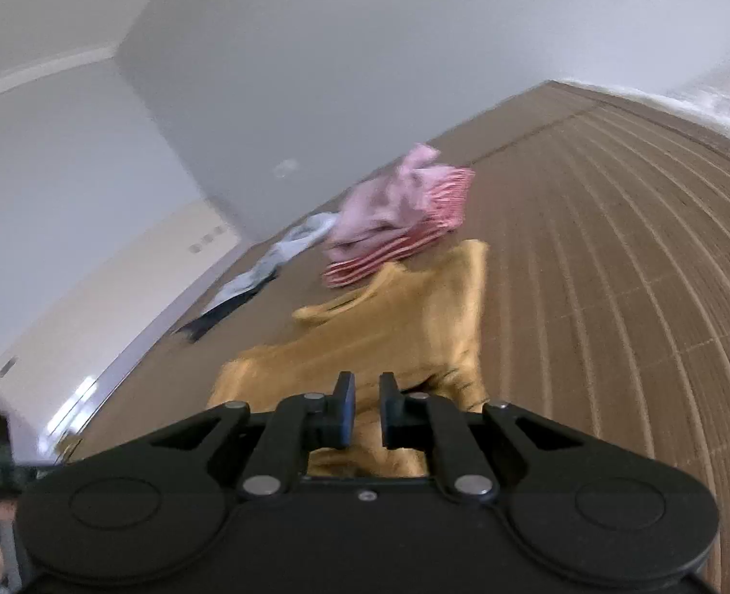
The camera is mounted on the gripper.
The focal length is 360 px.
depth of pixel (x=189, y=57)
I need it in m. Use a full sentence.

The estimated depth of pixel (x=189, y=57) from the camera is 1.62m.

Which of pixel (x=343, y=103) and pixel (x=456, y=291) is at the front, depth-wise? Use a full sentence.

Between pixel (x=343, y=103) and pixel (x=456, y=291), the one more in the foreground is pixel (x=456, y=291).

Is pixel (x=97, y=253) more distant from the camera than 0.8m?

yes

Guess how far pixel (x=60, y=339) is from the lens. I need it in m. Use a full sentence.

Looking through the camera, pixel (x=60, y=339) is about 1.20m away.

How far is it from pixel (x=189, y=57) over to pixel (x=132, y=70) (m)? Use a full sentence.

In the real scene, pixel (x=189, y=57) and pixel (x=132, y=70) are separated by 0.61m, point to point.

